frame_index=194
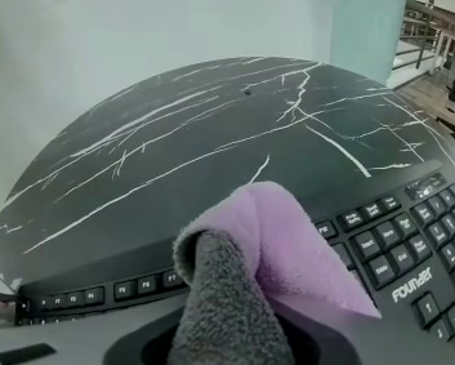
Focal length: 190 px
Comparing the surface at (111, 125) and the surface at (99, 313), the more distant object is the surface at (111, 125).
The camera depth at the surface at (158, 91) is 410 mm.
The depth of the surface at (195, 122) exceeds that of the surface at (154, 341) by 230 mm.
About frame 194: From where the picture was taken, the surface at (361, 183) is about 141 mm away.
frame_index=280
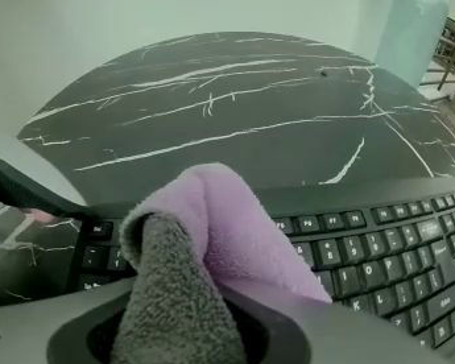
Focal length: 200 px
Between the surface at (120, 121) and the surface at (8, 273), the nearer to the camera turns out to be the surface at (8, 273).
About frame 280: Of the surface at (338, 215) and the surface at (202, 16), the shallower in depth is the surface at (338, 215).
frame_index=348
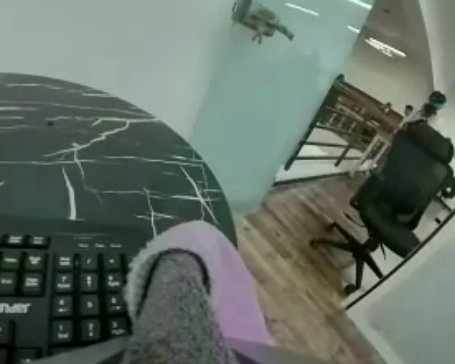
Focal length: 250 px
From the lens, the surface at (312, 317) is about 1210 mm away.
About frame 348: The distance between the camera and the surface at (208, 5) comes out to 719 mm.
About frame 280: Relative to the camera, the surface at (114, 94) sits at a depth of 271 mm.
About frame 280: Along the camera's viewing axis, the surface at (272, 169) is 191 mm out.
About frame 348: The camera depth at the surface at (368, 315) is 1269 mm.
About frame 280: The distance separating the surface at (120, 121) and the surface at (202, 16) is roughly 396 mm.
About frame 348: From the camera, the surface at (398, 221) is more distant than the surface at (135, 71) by 961 mm.
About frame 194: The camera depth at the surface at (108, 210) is 198 mm.
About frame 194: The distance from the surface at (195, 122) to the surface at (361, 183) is 233 mm.
